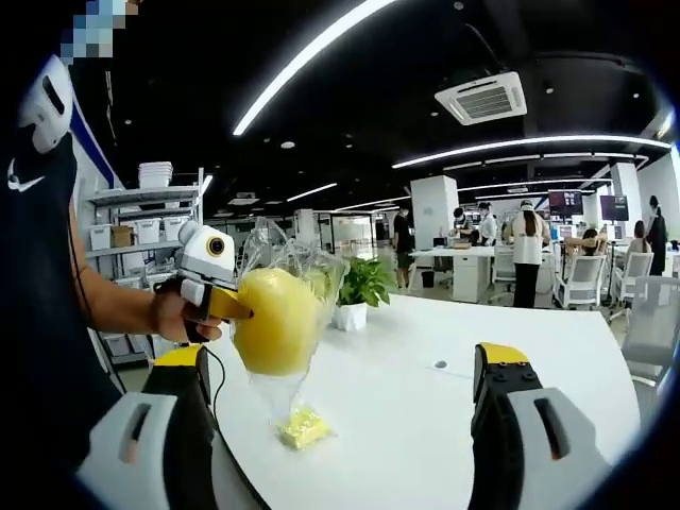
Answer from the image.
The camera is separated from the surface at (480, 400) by 0.2 feet.
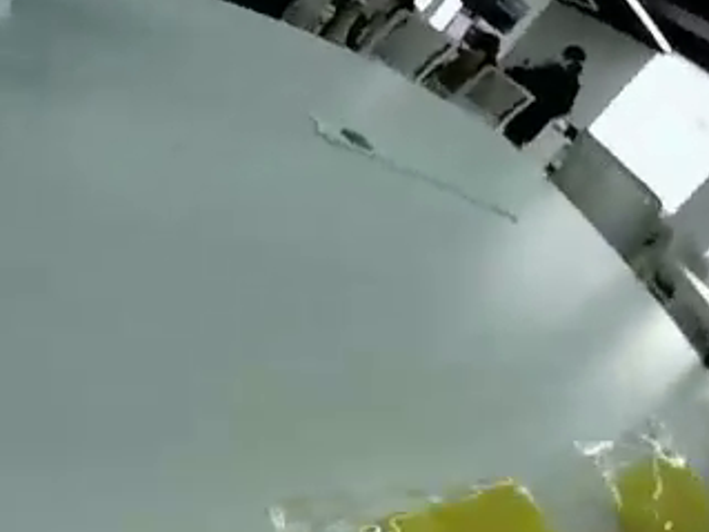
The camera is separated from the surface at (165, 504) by 0.4 feet.
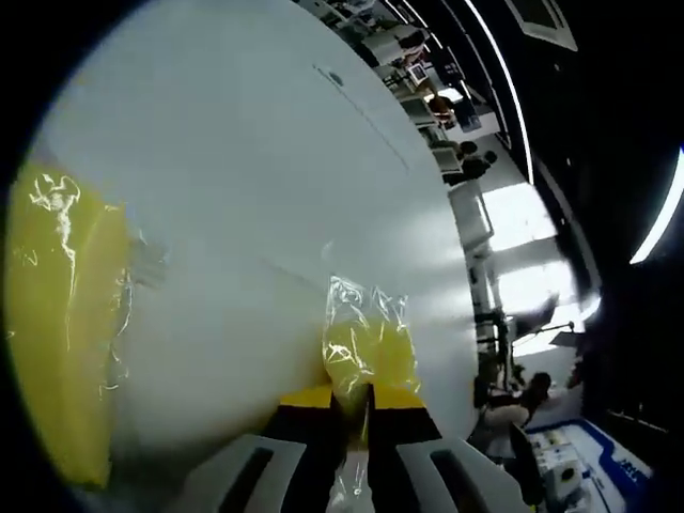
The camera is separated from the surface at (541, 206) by 10.3 feet.
